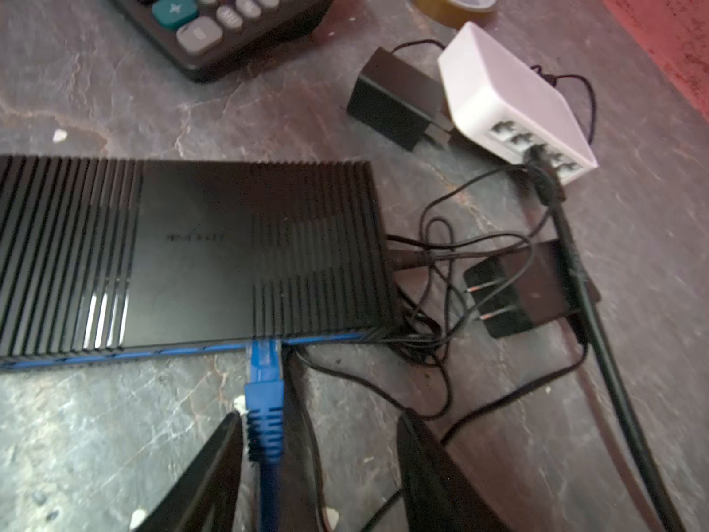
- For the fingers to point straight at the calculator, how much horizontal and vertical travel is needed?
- 5.7 cm left / 11.6 cm up
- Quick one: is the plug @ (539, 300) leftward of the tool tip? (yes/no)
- no
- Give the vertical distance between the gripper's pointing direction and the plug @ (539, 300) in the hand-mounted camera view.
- 1.0 cm up
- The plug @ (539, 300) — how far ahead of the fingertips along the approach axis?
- about 5.0 cm
